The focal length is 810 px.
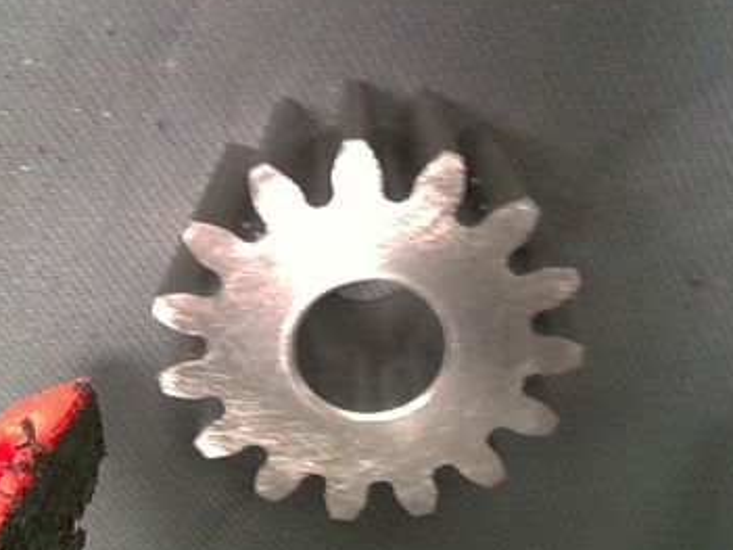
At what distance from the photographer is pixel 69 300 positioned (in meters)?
0.103

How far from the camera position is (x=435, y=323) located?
94mm

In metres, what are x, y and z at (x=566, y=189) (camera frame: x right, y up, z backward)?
(0.024, 0.011, -0.098)

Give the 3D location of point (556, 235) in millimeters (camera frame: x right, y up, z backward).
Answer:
(24, 5, -101)

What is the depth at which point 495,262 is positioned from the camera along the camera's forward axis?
8.3 cm

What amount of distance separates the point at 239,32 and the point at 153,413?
53mm

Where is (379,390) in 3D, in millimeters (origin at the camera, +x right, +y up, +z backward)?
(1, -13, -94)

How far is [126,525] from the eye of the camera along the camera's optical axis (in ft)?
0.388

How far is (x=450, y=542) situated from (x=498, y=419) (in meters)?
0.038

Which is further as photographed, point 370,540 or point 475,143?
point 370,540

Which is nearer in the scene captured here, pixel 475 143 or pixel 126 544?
pixel 475 143

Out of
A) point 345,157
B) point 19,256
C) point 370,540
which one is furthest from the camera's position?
point 370,540

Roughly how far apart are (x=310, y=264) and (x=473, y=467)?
0.031 metres

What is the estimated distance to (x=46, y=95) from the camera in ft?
0.301

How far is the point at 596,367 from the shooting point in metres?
0.109

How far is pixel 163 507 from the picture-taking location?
0.117 metres

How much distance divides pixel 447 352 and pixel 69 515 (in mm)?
47

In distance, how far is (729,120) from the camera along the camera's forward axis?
0.311 feet

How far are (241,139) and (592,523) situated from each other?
75 millimetres

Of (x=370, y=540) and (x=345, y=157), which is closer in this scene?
(x=345, y=157)

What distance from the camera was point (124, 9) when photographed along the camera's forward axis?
0.289ft

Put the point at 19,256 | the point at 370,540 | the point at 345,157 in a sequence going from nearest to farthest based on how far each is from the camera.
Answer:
the point at 345,157, the point at 19,256, the point at 370,540
